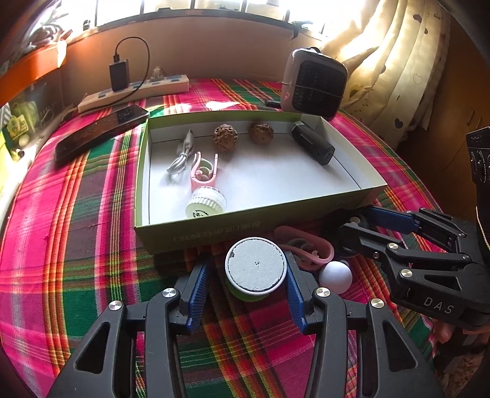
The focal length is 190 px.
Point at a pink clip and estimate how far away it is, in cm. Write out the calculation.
Location: (203, 173)
Endpoints: (191, 171), (216, 174)
Span in the image = √((216 - 191)² + (174 - 171)²) = 25 px
True span ≈ 2.2 cm
Distance = focal length × true span / span in the image = 190 × 2.2 / 25 = 16.7 cm
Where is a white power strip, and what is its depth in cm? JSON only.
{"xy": [172, 84], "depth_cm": 30.4}
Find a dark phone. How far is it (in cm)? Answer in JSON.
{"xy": [125, 119], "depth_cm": 21.3}
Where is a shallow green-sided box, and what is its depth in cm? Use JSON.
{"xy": [271, 185], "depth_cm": 18.1}
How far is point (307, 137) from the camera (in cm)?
21.7
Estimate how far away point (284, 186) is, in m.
0.184
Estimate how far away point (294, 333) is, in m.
0.103
